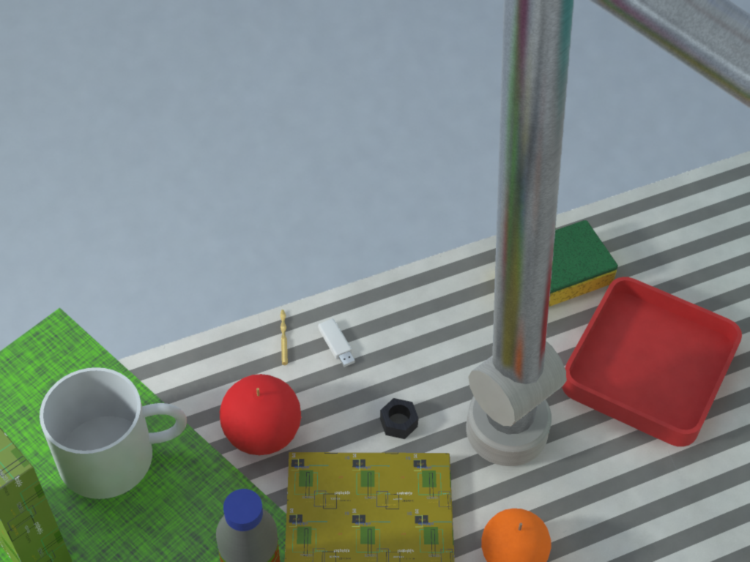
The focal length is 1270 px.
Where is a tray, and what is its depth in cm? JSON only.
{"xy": [652, 361], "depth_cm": 125.3}
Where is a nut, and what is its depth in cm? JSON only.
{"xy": [401, 409], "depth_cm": 120.8}
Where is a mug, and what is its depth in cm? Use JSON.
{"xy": [98, 423], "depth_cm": 119.8}
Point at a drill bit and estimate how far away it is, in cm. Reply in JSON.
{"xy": [283, 339], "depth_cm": 125.6}
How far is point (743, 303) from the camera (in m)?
1.30
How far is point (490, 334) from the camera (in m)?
1.27
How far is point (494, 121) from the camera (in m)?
2.73
